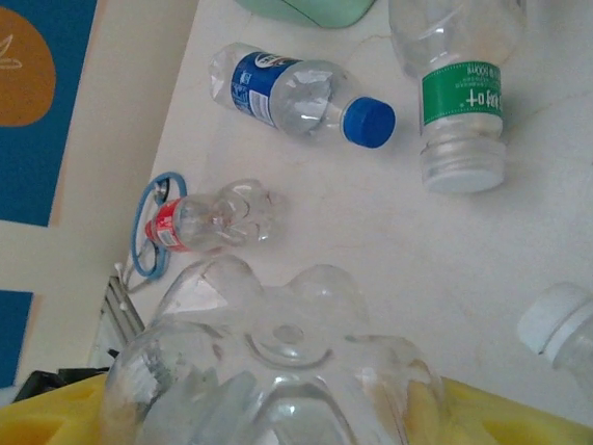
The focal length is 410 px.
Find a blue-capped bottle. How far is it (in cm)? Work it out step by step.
Position in the image: (311, 99)
Edges: (293, 136), (309, 60)
Apparent size = sqrt((309 - 293)**2 + (136 - 60)**2) = 78 px
Real size ~ 5.9 cm
Depth = focal length * real size / apparent size = 410 * 5.9 / 78 = 31.0 cm
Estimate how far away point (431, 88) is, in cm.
21.3
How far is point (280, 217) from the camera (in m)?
0.381
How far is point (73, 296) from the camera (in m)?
0.753
